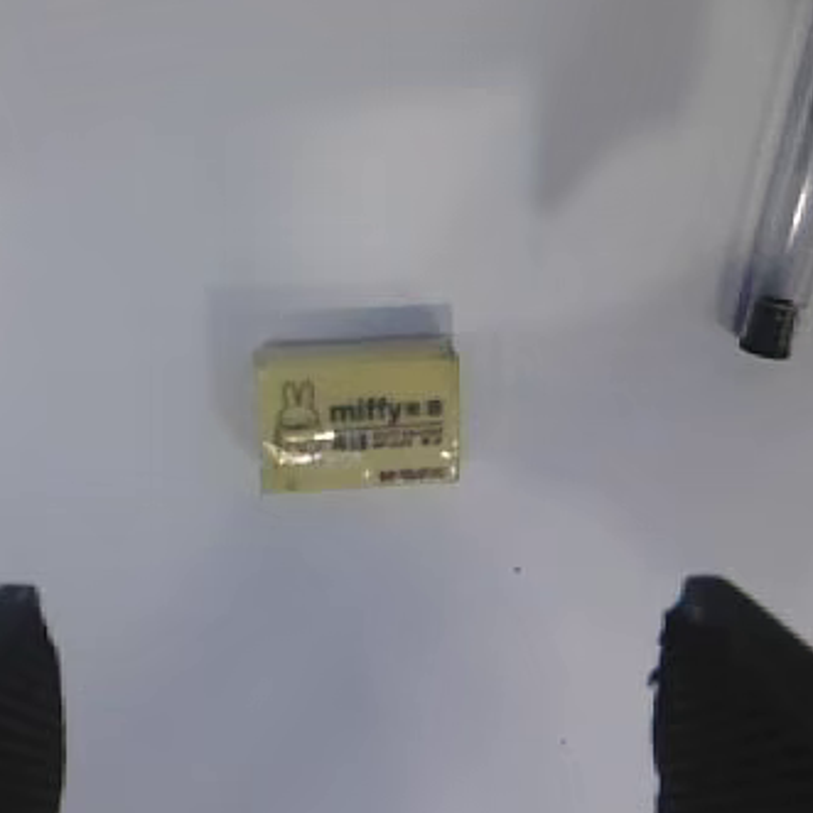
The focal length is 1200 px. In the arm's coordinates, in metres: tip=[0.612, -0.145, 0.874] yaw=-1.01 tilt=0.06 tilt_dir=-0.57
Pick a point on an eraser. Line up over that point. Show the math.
Eraser: pixel (352, 411)
Going straight down, the gripper lands at: (324, 365)
Error right in the image ≈ 0.005 m
Error up in the image ≈ -0.008 m
Image right, in the arm's axes = (cos(yaw), sin(yaw)) = (cos(-1.01), sin(-1.01)) = (0.532, -0.847)
Image up, in the arm's axes = (-sin(yaw), cos(yaw)) = (0.847, 0.532)
Move = error right × image right + error up × image up = 0.005 × (0.532, -0.847) + (-0.008) × (0.847, 0.532) = (-0.004, -0.008) m
Target = tip + move = (0.612, -0.145) + (-0.004, -0.008) = (0.608, -0.153) m
Length of the move = √((-0.004)² + (-0.008)²) = 0.009 m
Already lined up (within 0.02 m)? 0.009 < 0.02, so yes
